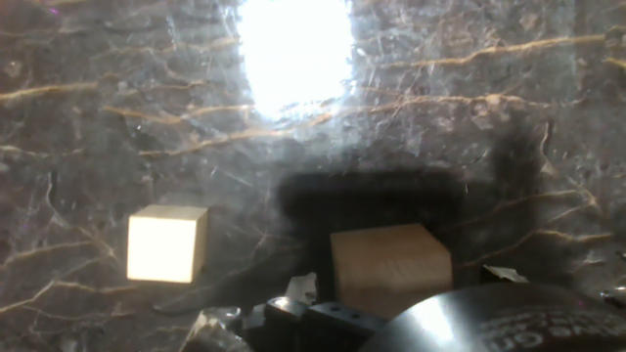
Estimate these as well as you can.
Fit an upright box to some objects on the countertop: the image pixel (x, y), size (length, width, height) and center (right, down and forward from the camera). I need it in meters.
1. wooden cube: [166, 242], [0.032, 0.031, 0.031], [-0.069, 0.031, 0.219] m

